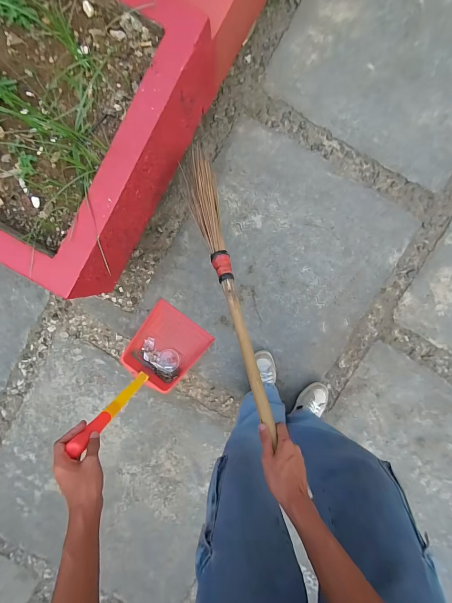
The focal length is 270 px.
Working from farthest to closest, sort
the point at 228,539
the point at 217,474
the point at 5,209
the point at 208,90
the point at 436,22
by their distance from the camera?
the point at 436,22 > the point at 208,90 > the point at 5,209 > the point at 217,474 > the point at 228,539

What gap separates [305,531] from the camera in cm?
41.9

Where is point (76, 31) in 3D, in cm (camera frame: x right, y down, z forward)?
(-38.6, -69.7, 70.5)

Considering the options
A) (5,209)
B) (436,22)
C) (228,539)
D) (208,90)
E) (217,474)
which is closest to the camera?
(228,539)

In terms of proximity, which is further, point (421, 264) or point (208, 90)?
point (421, 264)

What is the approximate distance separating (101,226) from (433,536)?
178.9 centimetres

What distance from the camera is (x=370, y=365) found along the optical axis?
3.682ft

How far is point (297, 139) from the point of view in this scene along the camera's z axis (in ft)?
3.48

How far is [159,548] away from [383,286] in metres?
1.49

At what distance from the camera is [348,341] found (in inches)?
44.11

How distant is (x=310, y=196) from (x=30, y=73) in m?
0.96

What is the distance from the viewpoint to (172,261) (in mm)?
1111

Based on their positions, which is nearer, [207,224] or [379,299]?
[207,224]

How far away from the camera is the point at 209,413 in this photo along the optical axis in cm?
117.1

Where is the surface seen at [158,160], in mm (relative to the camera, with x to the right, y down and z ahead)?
(-192, -400, 774)

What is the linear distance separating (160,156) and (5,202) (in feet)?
1.49

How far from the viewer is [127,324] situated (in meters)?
1.15

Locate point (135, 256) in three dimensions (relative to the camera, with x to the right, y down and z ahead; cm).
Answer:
(-36.9, -18.3, 111.1)

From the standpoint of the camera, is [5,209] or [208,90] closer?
[5,209]

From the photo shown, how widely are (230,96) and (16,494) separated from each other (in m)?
1.91

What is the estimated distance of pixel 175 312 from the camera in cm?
112.4

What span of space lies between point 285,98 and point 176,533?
6.121 feet

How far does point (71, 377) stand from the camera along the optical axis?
1.16m
